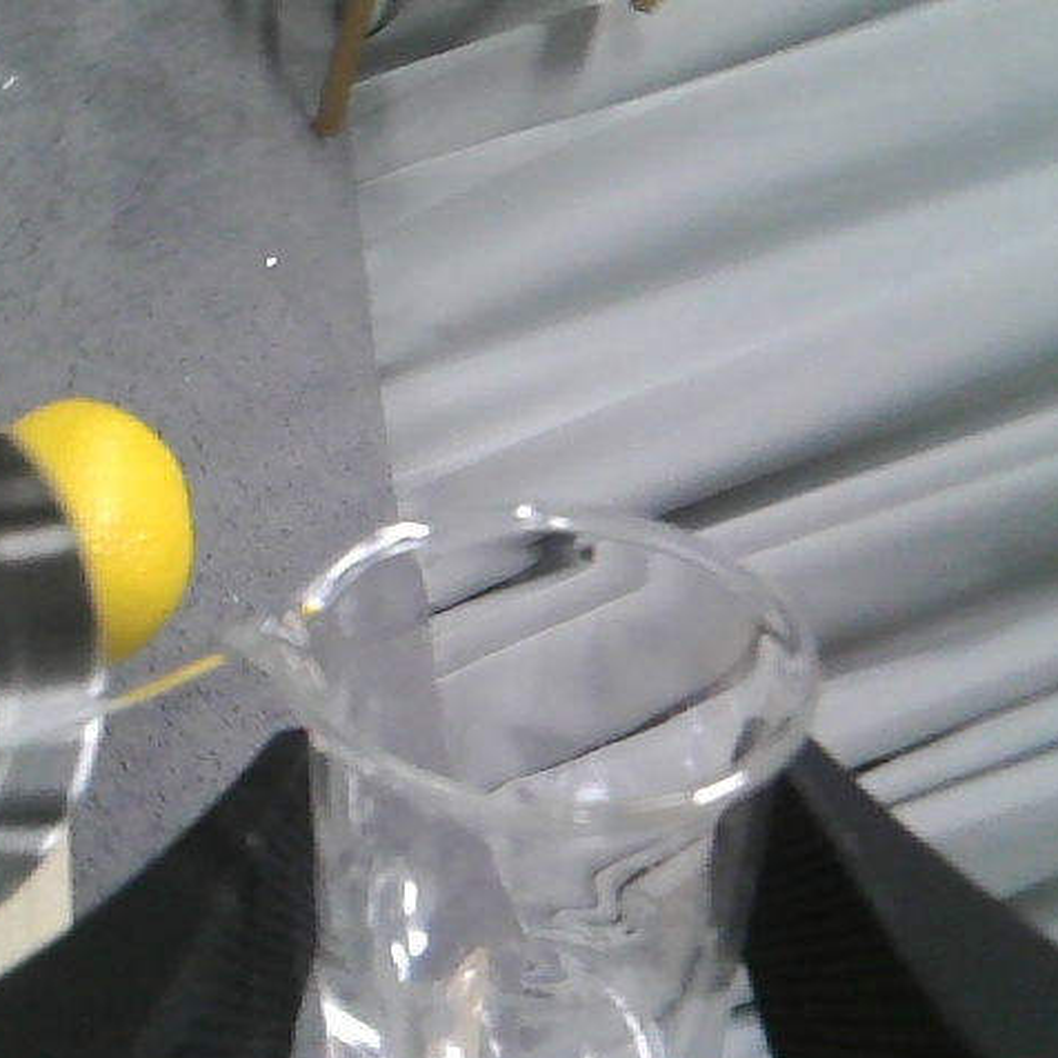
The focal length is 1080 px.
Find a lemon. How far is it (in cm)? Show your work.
Pixel: (116, 476)
Opposite edges: (75, 397), (167, 619)
Size in the image = √((167 - 75)² + (619 - 397)²) = 240 px
Actual size ≈ 7.7 cm
Depth = focal length × actual size / size in the image = 1080 × 7.7 / 240 = 34.6 cm
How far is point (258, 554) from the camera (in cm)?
54.4
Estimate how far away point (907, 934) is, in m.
0.076
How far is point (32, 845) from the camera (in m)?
0.104
